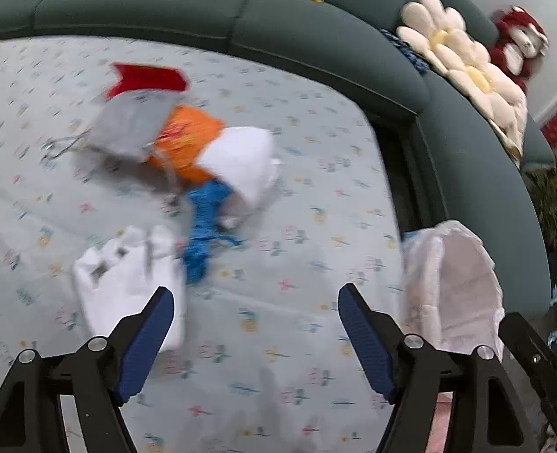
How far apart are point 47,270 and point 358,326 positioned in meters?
0.23

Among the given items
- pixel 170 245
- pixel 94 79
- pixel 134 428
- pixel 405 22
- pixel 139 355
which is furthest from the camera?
pixel 405 22

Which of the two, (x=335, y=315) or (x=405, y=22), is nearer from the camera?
(x=335, y=315)

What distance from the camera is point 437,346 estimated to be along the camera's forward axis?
0.746ft

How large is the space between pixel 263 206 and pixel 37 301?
230 millimetres

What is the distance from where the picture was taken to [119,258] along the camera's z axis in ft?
0.64

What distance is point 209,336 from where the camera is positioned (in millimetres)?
199

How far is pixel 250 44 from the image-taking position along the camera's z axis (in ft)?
2.09

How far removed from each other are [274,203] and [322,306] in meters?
0.11

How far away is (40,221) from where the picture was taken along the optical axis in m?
0.18

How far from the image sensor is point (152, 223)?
0.22m

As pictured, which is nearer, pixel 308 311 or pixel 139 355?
pixel 139 355

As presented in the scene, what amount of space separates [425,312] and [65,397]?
1.125ft

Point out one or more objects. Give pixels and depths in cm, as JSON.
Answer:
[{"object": "crumpled white tissue", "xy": [130, 276], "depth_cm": 19.0}, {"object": "red scrap", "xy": [147, 80], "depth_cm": 26.4}, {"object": "white wad", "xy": [244, 161], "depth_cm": 23.8}, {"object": "flowered tablecloth", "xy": [297, 370], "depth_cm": 21.2}, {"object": "grey pouch", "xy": [130, 126], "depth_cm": 21.2}, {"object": "orange wrapper", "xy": [187, 140], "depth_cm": 23.0}]

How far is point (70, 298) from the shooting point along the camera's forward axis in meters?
0.16

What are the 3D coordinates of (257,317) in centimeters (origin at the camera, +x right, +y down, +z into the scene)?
(-1.7, 7.7, 22.0)

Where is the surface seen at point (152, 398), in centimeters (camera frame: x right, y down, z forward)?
(-9.1, 13.2, 16.0)

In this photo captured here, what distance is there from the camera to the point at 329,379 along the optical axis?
0.711 feet
